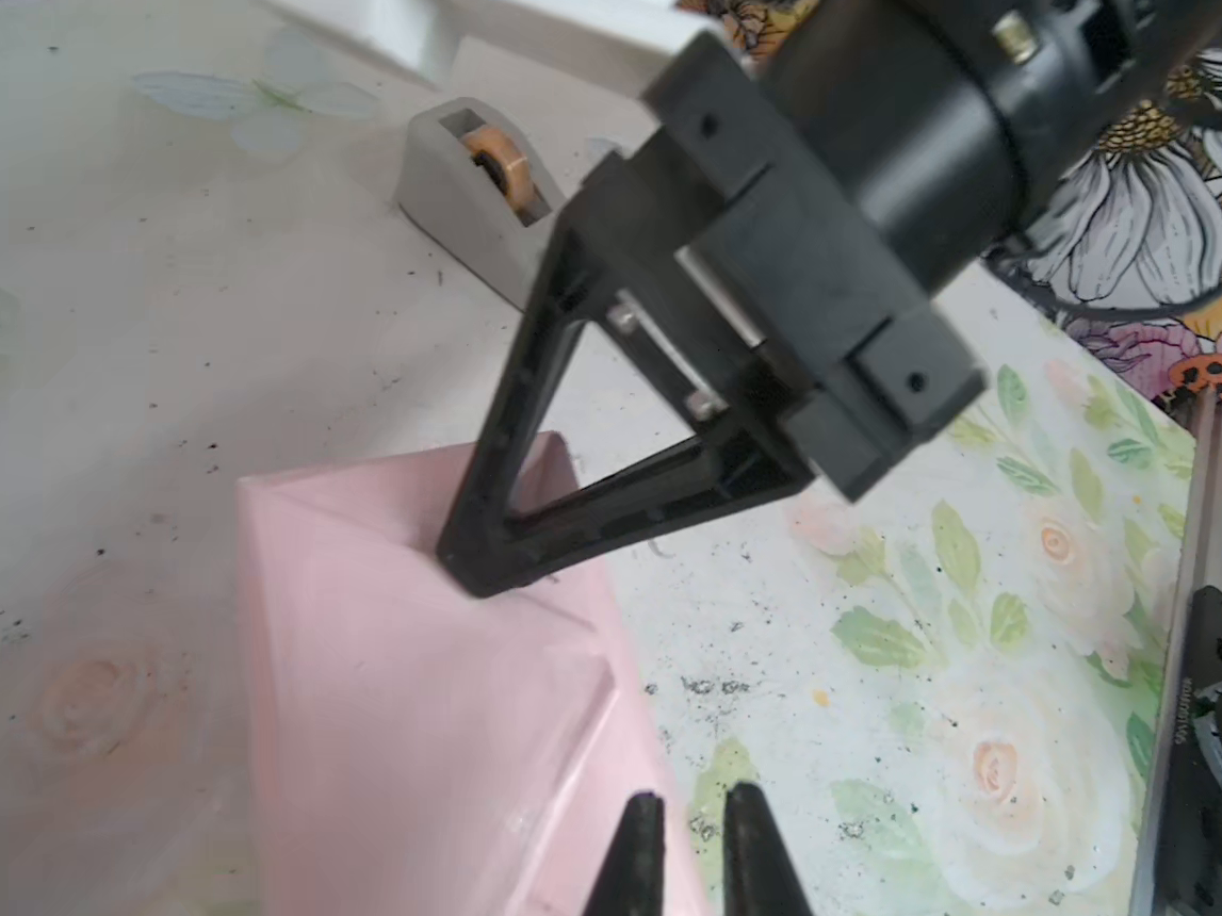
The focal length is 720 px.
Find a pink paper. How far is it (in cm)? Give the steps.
Position in the image: (451, 721)
Edge pixels: (256, 799), (662, 754)
Apparent size = √((662 - 256)² + (799 - 754)²) = 408 px
True size ≈ 7.6 cm
Depth = focal length × true size / apparent size = 720 × 7.6 / 408 = 13.4 cm
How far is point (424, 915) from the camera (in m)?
0.124
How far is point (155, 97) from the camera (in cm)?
37.6
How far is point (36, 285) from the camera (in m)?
0.304
